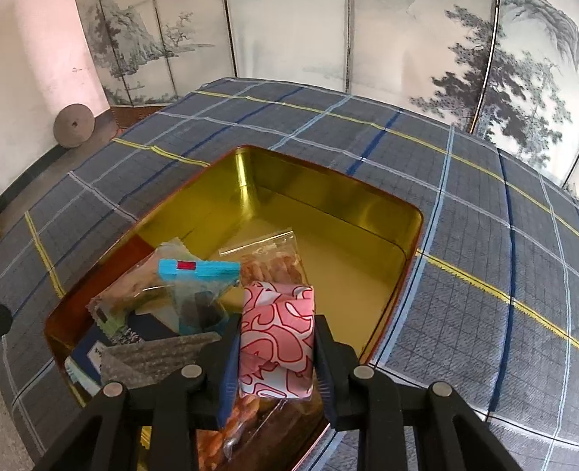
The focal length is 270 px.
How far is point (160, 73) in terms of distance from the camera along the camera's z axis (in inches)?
46.83

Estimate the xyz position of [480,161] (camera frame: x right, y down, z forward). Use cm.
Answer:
(30.0, -12.0, 32.3)

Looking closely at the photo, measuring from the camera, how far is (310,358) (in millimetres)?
94

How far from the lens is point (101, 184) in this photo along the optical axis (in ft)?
0.983

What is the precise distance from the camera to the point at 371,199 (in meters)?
0.197

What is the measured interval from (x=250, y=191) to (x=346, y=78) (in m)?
0.862

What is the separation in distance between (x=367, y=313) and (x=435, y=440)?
0.432ft

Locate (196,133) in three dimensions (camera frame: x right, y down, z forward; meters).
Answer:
(-0.141, -0.159, 0.369)

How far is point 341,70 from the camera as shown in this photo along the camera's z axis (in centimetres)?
84.9

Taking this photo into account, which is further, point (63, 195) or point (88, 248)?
point (63, 195)

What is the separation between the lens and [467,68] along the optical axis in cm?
57.2

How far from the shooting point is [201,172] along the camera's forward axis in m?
0.209

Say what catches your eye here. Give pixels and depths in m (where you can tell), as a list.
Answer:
- painted folding screen [368, 22]
- gold-lined tin [368, 207]: 0.205 m

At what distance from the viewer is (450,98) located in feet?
2.241

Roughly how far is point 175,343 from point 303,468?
10.5cm

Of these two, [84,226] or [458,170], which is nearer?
[84,226]

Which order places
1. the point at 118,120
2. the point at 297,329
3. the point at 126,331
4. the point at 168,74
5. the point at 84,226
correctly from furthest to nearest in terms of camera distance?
the point at 118,120 → the point at 168,74 → the point at 84,226 → the point at 126,331 → the point at 297,329

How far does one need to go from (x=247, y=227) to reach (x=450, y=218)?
0.674 feet
